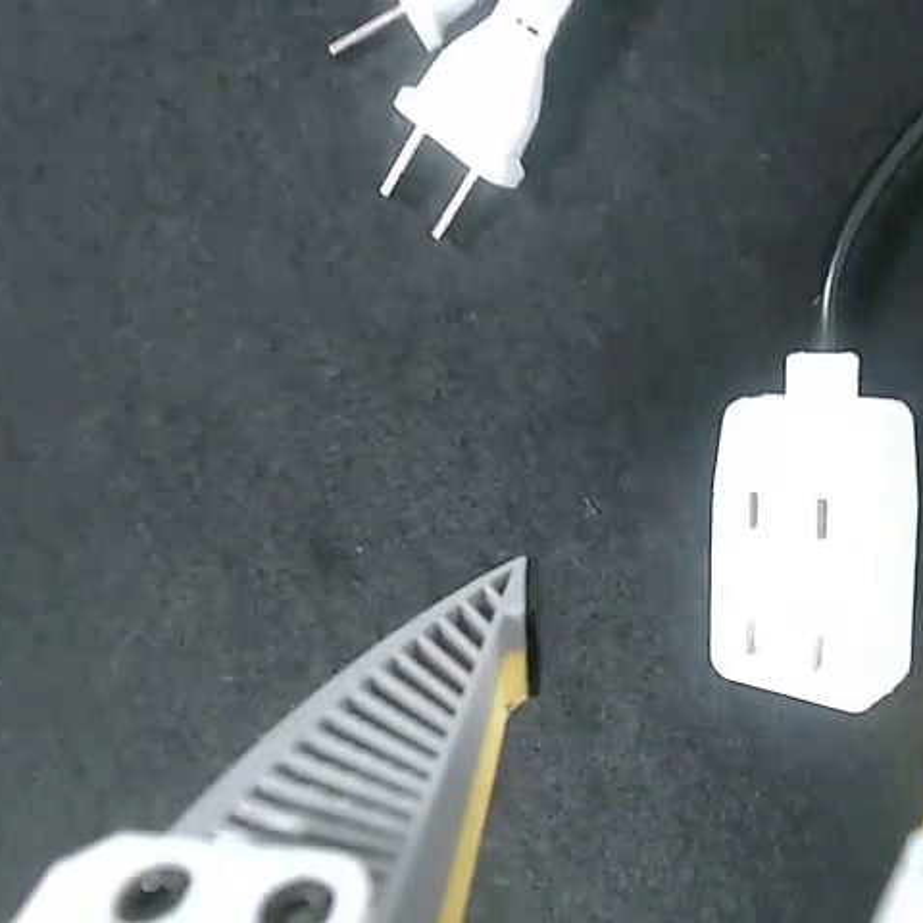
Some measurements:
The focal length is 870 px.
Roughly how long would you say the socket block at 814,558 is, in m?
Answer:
about 0.058 m
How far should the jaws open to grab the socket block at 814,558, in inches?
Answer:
about 1.3 in
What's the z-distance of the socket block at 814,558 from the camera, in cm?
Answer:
about 14.3 cm
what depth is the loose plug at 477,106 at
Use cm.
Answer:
about 15.0 cm
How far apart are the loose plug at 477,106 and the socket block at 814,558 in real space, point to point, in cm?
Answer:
about 9.5 cm
